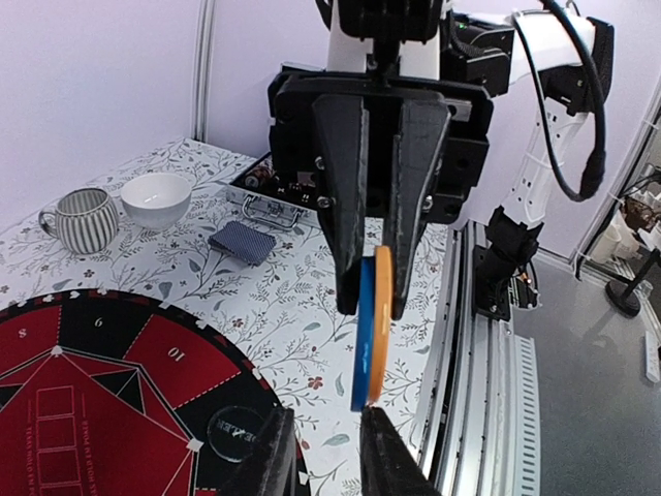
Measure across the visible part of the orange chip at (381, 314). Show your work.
Real size: about 4.3 cm
Endpoints: (377, 400), (385, 246)
Size in the image = sqrt((385 - 377)^2 + (400 - 246)^2) = 154 px
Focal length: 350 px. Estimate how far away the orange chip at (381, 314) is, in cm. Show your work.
Depth = focal length * real size / size in the image = 350 * 4.3 / 154 = 9.8 cm
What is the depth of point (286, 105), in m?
0.138
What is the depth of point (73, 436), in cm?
24.9
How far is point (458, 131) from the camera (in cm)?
14.7
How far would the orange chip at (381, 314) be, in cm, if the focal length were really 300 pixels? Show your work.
Depth = focal length * real size / size in the image = 300 * 4.3 / 154 = 8.4 cm
